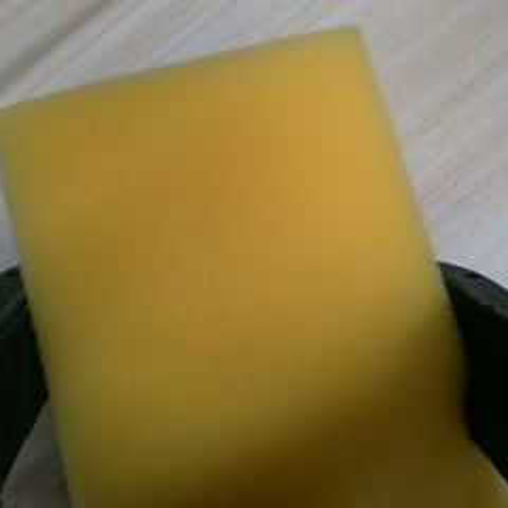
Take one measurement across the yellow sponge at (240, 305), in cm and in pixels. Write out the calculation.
True size ≈ 6.8 cm
Endpoints: (43, 349), (432, 264)
Apparent size = sqrt((432 - 43)^2 + (349 - 264)^2) = 398 px
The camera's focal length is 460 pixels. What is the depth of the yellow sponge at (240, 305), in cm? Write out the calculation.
Depth = focal length * true size / apparent size = 460 * 6.8 / 398 = 7.9 cm
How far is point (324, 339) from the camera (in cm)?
7.5
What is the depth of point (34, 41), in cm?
11.5
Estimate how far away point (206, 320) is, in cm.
7.4
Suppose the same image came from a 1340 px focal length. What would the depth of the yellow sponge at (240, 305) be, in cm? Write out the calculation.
Depth = focal length * true size / apparent size = 1340 * 6.8 / 398 = 22.9 cm
